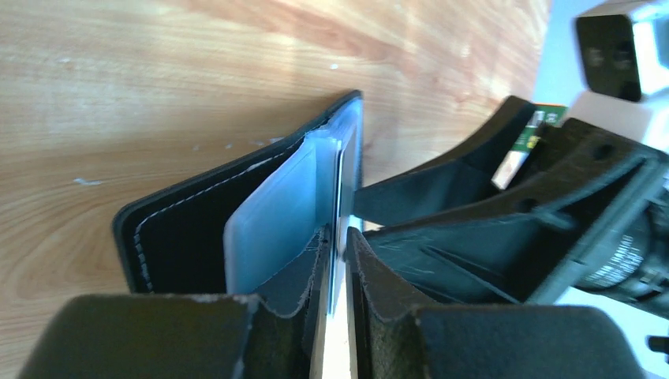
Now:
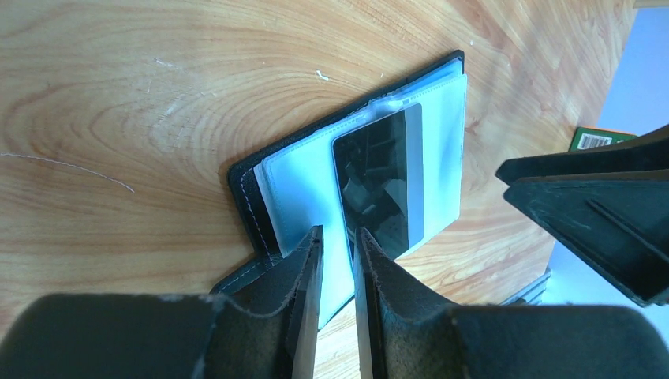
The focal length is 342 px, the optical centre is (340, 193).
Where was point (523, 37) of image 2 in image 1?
[411, 38]
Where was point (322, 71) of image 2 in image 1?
[88, 177]
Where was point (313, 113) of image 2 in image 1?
[92, 227]
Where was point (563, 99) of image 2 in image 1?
[484, 82]
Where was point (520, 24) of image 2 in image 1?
[402, 25]
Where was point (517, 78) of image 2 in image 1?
[415, 82]
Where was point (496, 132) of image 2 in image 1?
[400, 144]
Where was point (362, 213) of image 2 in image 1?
hidden
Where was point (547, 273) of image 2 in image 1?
hidden
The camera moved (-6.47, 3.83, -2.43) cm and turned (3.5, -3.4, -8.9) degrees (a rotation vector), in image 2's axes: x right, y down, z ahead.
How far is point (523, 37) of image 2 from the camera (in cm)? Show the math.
Match in image 1: (411, 38)
Lens distortion: small
Corrected for the turn = (411, 38) rotated by (-3.5, 3.4, 8.9) degrees = (452, 74)
Shift in x = 452 − 523 = -71 px
Pixels from centre = 452 − 340 = 112 px
Depth = (focal length × move right − pixels from centre × move ahead) ÷ shift = (342 × (-6.47) − 112 × (-2.43)) ÷ (-71) = (-2212.74 − (-272.16)) ÷ (-71) = -1940.58 ÷ (-71) = 27.3 cm
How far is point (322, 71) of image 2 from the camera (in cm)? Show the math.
Match in image 1: (88, 177)
Lens distortion: small
Corrected for the turn = (88, 177) rotated by (-3.5, 3.4, 8.9) degrees = (123, 162)
Shift in x = 123 − 322 = -199 px
Pixels from centre = 123 − 340 = -217 px
Depth = (focal length × move right − pixels from centre × move ahead) ÷ shift = (342 × (-6.47) − (-217) × (-2.43)) ÷ (-199) = (-2212.74 − 527.31) ÷ (-199) = -2740.05 ÷ (-199) = 13.8 cm
